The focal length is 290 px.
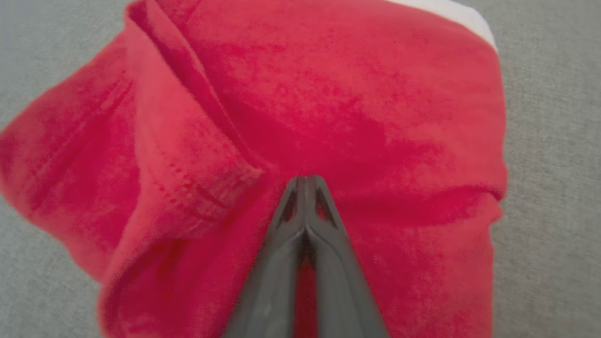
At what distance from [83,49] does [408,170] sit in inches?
8.60

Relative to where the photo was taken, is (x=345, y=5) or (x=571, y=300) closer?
(x=571, y=300)

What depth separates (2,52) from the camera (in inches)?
8.80

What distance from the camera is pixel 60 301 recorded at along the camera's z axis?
0.132 metres

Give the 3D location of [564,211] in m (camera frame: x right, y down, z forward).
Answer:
(0.097, 0.016, 0.097)

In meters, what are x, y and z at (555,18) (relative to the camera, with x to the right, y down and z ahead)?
(0.128, -0.076, 0.133)

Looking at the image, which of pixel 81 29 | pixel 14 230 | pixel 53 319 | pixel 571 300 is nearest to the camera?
pixel 571 300

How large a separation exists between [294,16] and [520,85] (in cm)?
12.1

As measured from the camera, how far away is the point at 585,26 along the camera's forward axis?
5.01 inches

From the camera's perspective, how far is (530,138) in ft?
0.369

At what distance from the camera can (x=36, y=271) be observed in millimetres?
141

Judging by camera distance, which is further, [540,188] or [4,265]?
[4,265]

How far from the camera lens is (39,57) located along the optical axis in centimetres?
20.5

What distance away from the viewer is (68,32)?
20.9 cm

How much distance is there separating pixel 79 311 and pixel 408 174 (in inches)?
6.06

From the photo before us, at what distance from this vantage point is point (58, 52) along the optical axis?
20.1 centimetres

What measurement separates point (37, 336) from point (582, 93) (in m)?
0.269

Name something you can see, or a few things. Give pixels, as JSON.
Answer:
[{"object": "red garment", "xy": [352, 89]}]
